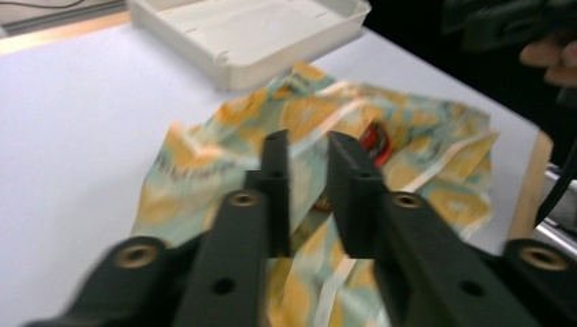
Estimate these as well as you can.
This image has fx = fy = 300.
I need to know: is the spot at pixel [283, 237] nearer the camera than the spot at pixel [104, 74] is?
Yep
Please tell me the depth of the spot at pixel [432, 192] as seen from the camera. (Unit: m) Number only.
0.257
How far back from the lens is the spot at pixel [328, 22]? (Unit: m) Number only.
0.497
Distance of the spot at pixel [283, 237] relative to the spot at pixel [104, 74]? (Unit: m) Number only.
0.331
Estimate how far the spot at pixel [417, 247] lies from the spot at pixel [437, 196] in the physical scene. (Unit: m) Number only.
0.222
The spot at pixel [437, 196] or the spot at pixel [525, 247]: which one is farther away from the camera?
spot at pixel [437, 196]
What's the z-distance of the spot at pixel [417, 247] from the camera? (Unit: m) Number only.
0.060
